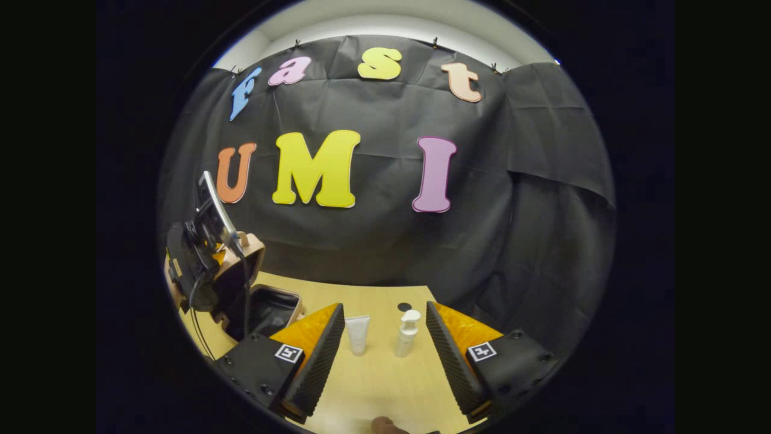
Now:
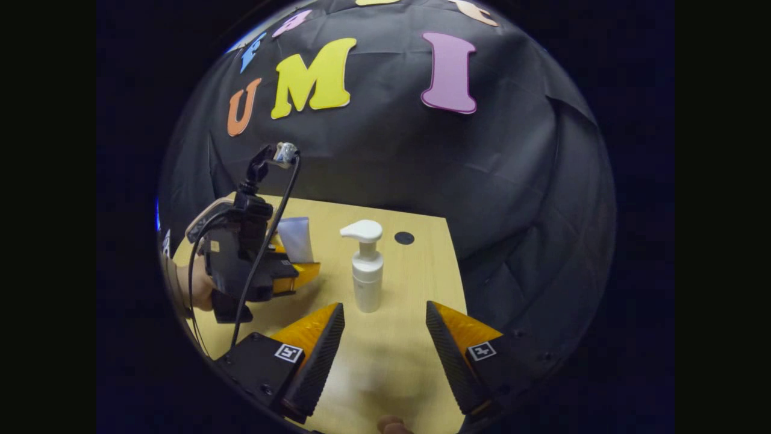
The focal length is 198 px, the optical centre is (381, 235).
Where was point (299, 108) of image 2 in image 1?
[304, 200]
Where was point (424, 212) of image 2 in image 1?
[410, 284]
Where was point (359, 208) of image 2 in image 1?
[360, 288]
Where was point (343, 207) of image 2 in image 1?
[346, 287]
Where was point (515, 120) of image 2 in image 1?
[477, 203]
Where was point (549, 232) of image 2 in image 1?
[508, 280]
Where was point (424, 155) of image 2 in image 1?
[411, 243]
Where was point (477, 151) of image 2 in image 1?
[449, 234]
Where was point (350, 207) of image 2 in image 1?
[352, 287]
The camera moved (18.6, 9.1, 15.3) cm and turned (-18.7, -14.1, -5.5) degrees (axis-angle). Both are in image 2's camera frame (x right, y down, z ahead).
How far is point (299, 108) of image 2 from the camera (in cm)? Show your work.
In image 1: (304, 200)
Lens distortion: too large to triangulate
Depth ≈ 51.7 cm
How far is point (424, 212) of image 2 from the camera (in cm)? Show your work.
In image 1: (410, 284)
Lens distortion: too large to triangulate
Depth ≈ 71.5 cm
